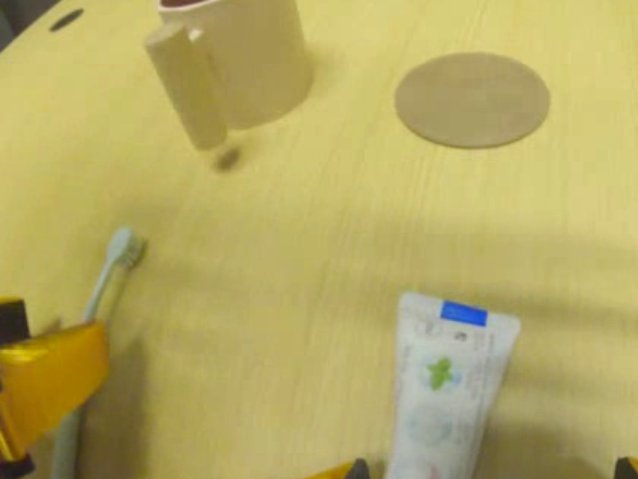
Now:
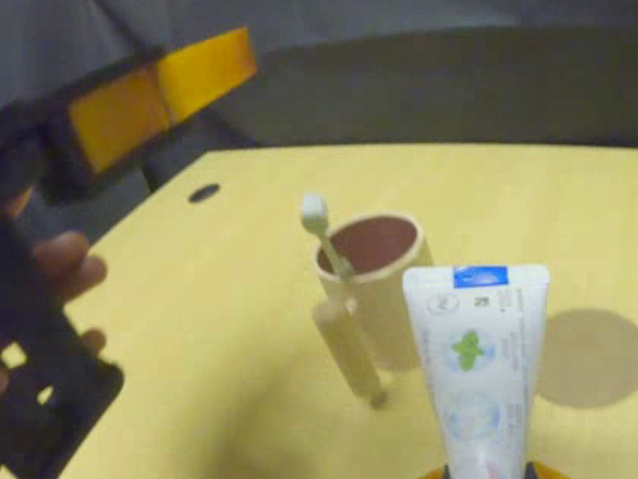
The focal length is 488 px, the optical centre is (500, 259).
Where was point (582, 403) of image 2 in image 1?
[468, 143]
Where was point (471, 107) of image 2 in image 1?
out of view
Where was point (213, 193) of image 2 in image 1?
[75, 18]
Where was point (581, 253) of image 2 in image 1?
[466, 17]
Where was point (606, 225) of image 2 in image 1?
out of view
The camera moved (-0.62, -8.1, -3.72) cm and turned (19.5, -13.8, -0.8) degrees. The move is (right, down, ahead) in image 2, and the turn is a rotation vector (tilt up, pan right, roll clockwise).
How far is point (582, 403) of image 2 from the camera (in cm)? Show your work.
Same point in image 1: (468, 143)
Lens distortion: too large to triangulate
Depth by eye ~ 29.1 cm
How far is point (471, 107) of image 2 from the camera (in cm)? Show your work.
Same point in image 1: out of view, so can't triangulate
Depth by eye ~ 57.7 cm
